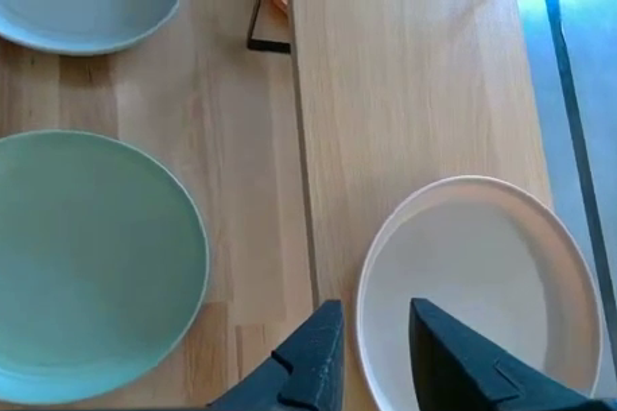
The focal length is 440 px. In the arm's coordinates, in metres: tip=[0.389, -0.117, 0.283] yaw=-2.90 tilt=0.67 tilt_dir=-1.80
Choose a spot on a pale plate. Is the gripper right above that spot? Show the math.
Pale plate: at (53, 240)
Where the gripper would land: (234, 337)
Error right in the picture ≈ -0.143 m
Error up in the picture ≈ 0.070 m
Picture right, in the arm's axes = (cos(yaw), sin(yaw)) = (cos(-2.90), sin(-2.90)) = (-0.971, -0.239)
Picture up, in the arm's axes = (-sin(yaw), cos(yaw)) = (0.239, -0.971)
Move = error right × picture right + error up × picture up = -0.143 × (-0.971, -0.239) + 0.070 × (0.239, -0.971) = (0.156, -0.034) m
Goal = tip + move = (0.389, -0.117) + (0.156, -0.034) = (0.545, -0.151) m
Distance to move = √(0.156² + (-0.034)²) = 0.160 m
Lined up (within 0.02 m)? 0.160 ≥ 0.02, so no
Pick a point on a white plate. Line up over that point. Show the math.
White plate: at (474, 249)
Where the gripper would land: (234, 337)
Error right in the picture ≈ 0.143 m
Error up in the picture ≈ 0.058 m
Picture right, in the arm's axes = (cos(yaw), sin(yaw)) = (cos(-2.90), sin(-2.90)) = (-0.971, -0.239)
Picture up, in the arm's axes = (-sin(yaw), cos(yaw)) = (0.239, -0.971)
Move = error right × picture right + error up × picture up = 0.143 × (-0.971, -0.239) + 0.058 × (0.239, -0.971) = (-0.125, -0.090) m
Goal = tip + move = (0.389, -0.117) + (-0.125, -0.090) = (0.264, -0.207) m
Distance to move = √((-0.125)² + (-0.090)²) = 0.154 m
Already lined up (within 0.02 m)? 0.154 ≥ 0.02, so no
